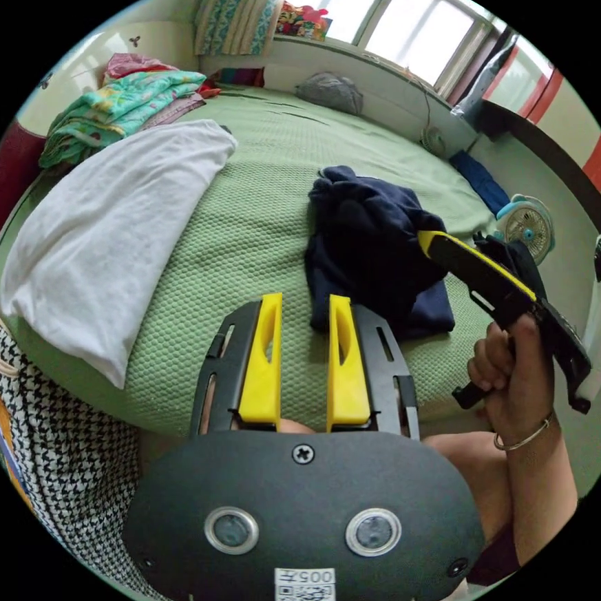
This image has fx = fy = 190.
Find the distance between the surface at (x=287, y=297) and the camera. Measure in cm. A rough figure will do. The camera is 23 centimetres from the surface at (x=287, y=297).
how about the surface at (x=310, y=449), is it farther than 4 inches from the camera Nope.
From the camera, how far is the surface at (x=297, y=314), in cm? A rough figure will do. Around 22 centimetres.
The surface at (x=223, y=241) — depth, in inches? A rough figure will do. Close to 9 inches.
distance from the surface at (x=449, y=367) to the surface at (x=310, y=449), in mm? 302 millimetres
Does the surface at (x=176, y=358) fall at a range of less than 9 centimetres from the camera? Nope.
